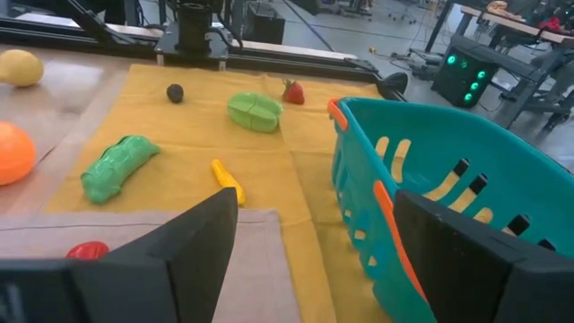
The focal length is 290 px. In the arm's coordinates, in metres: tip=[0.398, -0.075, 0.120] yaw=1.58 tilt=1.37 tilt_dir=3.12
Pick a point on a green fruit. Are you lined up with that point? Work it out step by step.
Green fruit: pixel (254, 110)
Where the gripper would land if lowered straight down: below the picture
Error right in the picture ≈ -0.038 m
Error up in the picture ≈ 0.260 m
Picture right, in the arm's axes = (cos(yaw), sin(yaw)) = (cos(1.58), sin(1.58)) = (-0.009, 1.000)
Picture up, in the arm's axes = (-sin(yaw), cos(yaw)) = (-1.000, -0.009)
Move = error right * picture right + error up * picture up = -0.038 * (-0.009, 1.000) + 0.260 * (-1.000, -0.009) = (-0.260, -0.040) m
New position = tip + move = (0.398, -0.075) + (-0.260, -0.040) = (0.138, -0.115) m
Distance to move = sqrt((-0.260)^2 + (-0.040)^2) = 0.263 m
Lined up (within 0.02 m)? 0.263 >= 0.02, so no
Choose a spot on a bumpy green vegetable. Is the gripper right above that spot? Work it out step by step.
Bumpy green vegetable: pixel (104, 176)
Where the gripper would land if lowered straight down: below the picture
Error right in the picture ≈ -0.150 m
Error up in the picture ≈ 0.118 m
Picture right, in the arm's axes = (cos(yaw), sin(yaw)) = (cos(1.58), sin(1.58)) = (-0.009, 1.000)
Picture up, in the arm's axes = (-sin(yaw), cos(yaw)) = (-1.000, -0.009)
Move = error right * picture right + error up * picture up = -0.150 * (-0.009, 1.000) + 0.118 * (-1.000, -0.009) = (-0.117, -0.151) m
New position = tip + move = (0.398, -0.075) + (-0.117, -0.151) = (0.281, -0.226) m
Distance to move = sqrt((-0.117)^2 + (-0.151)^2) = 0.191 m
Lined up (within 0.02 m)? 0.191 >= 0.02, so no
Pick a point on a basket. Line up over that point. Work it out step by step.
Basket: pixel (431, 151)
Where the gripper would land if lowered straight down: below the picture
Error right in the picture ≈ 0.167 m
Error up in the picture ≈ 0.201 m
Picture right, in the arm's axes = (cos(yaw), sin(yaw)) = (cos(1.58), sin(1.58)) = (-0.009, 1.000)
Picture up, in the arm's axes = (-sin(yaw), cos(yaw)) = (-1.000, -0.009)
Move = error right * picture right + error up * picture up = 0.167 * (-0.009, 1.000) + 0.201 * (-1.000, -0.009) = (-0.203, 0.165) m
New position = tip + move = (0.398, -0.075) + (-0.203, 0.165) = (0.195, 0.090) m
Distance to move = sqrt((-0.203)^2 + 0.165^2) = 0.262 m
Lined up before moving (within 0.02 m)? 0.262 >= 0.02, so no
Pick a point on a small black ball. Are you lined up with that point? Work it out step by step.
Small black ball: pixel (174, 89)
Where the gripper would land if lowered straight down: below the picture
Error right in the picture ≈ -0.152 m
Error up in the picture ≈ 0.308 m
Picture right, in the arm's axes = (cos(yaw), sin(yaw)) = (cos(1.58), sin(1.58)) = (-0.009, 1.000)
Picture up, in the arm's axes = (-sin(yaw), cos(yaw)) = (-1.000, -0.009)
Move = error right * picture right + error up * picture up = -0.152 * (-0.009, 1.000) + 0.308 * (-1.000, -0.009) = (-0.307, -0.155) m
New position = tip + move = (0.398, -0.075) + (-0.307, -0.155) = (0.091, -0.230) m
Distance to move = sqrt((-0.307)^2 + (-0.155)^2) = 0.344 m
Lined up (within 0.02 m)? 0.344 >= 0.02, so no
